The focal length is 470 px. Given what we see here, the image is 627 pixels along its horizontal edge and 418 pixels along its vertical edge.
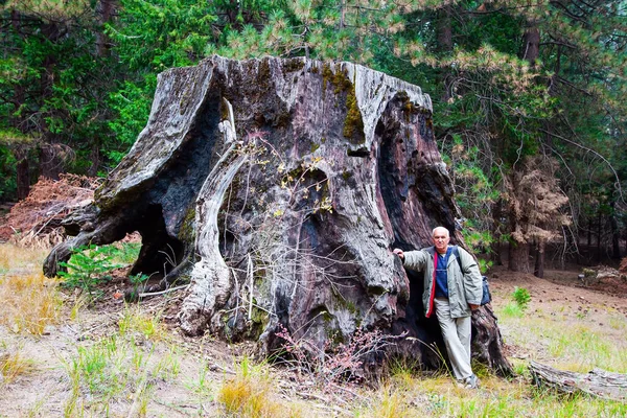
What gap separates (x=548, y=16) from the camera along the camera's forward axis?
1206cm

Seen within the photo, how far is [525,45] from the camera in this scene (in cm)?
1509

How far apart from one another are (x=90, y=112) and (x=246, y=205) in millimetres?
12818

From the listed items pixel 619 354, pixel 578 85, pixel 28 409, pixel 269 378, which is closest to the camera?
pixel 28 409

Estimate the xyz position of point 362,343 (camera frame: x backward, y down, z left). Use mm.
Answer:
(-4359, 1245, -450)

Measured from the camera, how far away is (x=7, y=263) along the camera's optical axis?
7789mm

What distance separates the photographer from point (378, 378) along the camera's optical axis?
4297mm

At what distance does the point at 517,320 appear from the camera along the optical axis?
9188mm

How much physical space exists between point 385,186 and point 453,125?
764cm

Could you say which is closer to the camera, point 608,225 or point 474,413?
point 474,413

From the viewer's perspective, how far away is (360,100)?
4.86 meters

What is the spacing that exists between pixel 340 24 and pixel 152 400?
895 cm

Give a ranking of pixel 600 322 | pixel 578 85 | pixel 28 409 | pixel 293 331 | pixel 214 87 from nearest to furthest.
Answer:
pixel 28 409 → pixel 293 331 → pixel 214 87 → pixel 600 322 → pixel 578 85

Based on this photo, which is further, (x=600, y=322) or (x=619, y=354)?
(x=600, y=322)

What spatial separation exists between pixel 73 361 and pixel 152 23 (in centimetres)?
1206

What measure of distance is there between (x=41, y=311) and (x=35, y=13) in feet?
40.8

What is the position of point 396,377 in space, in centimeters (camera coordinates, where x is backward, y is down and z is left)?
(-450, 162, -80)

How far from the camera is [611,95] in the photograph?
41.1 ft

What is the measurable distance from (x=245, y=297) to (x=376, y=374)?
1439 millimetres

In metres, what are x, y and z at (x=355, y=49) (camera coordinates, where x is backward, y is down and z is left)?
(-10.48, -3.55, -0.94)

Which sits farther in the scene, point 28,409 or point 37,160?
point 37,160

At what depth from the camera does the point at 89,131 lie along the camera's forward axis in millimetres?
15445

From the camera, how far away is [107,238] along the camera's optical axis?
5.50 m
